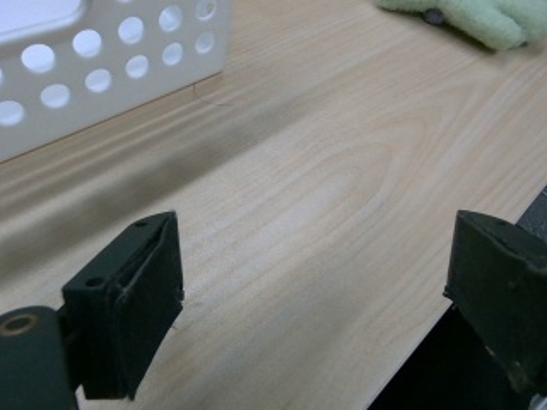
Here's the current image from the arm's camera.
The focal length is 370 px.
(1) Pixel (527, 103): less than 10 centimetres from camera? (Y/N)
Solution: N
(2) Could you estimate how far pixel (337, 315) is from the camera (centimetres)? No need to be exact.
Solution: 12
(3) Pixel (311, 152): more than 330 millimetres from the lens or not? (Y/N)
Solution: N
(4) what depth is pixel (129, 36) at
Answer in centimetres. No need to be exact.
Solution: 13
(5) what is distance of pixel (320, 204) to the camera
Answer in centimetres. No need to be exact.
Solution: 15
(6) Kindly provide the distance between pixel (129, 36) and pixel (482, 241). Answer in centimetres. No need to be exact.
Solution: 12
